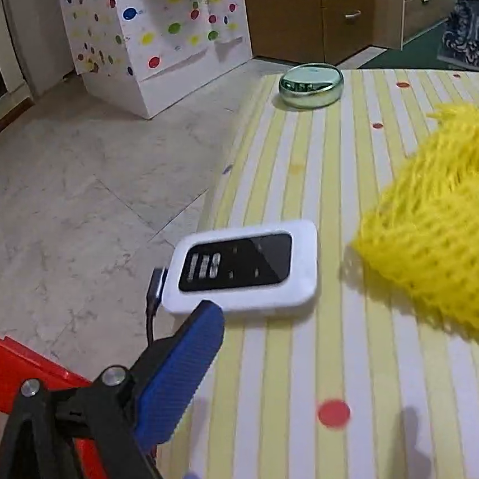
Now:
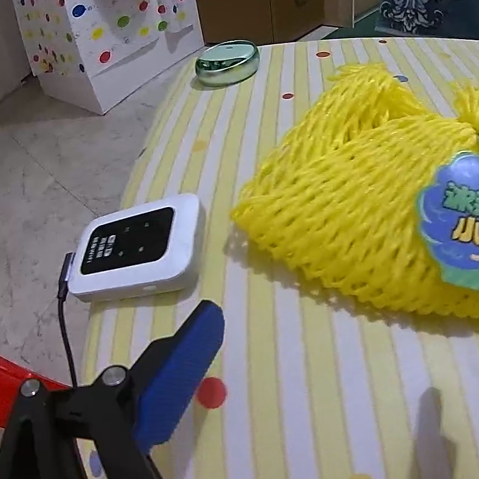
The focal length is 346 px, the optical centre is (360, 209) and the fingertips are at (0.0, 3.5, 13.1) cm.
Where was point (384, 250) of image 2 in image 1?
out of view
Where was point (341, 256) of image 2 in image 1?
[465, 289]
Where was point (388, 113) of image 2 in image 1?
out of view
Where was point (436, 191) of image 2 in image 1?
out of view
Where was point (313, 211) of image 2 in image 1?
[441, 246]
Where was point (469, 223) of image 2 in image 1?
out of view
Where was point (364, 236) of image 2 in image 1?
out of view
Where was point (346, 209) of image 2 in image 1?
[470, 246]
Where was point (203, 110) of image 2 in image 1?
[293, 132]
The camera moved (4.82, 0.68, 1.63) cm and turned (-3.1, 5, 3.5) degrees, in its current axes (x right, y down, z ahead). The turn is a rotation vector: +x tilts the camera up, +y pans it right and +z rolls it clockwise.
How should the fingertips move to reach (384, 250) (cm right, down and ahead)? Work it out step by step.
Same point in image 1: out of view, so can't triangulate
Depth: about 15.2 cm
Right of the camera = (x - centre x) * depth / focal length = (384 - 360) * 15.2 / 346 = 1.1 cm
Down from the camera = (y - centre y) * depth / focal length = (250 - 209) * 15.2 / 346 = 1.8 cm
Offset = (right, down, depth) - fingertips = (1.1, 1.8, 15.2) - (0.0, 3.5, 13.1) = (1.1, -1.7, 2.1) cm
Is that point where the fingertips would close? no
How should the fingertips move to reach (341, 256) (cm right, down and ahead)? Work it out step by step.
Same point in image 1: (465, 289)
Lens distortion: small
Corrected for the turn = (465, 289) rotated by (3.1, -5, -3.5) degrees = (436, 263)
Parallax in x = 436 - 341 = 95 px
Pixels from centre = 436 - 360 = 76 px
Depth = (focal length * move right - pixels from centre * move ahead) / parallax = (346 * 4.82 - 76 * 1.63) / 95 = (1667.72 - 123.88) / 95 = 1543.84 / 95 = 16.3 cm
Right of the camera = (x - centre x) * depth / focal length = (341 - 360) * 16.3 / 346 = -0.9 cm
Down from the camera = (y - centre y) * depth / focal length = (256 - 209) * 16.3 / 346 = 2.2 cm
Offset = (right, down, depth) - fingertips = (-0.9, 2.2, 16.3) - (0.0, 3.5, 13.1) = (-0.9, -1.3, 3.2) cm
Is that point where the fingertips would close? no
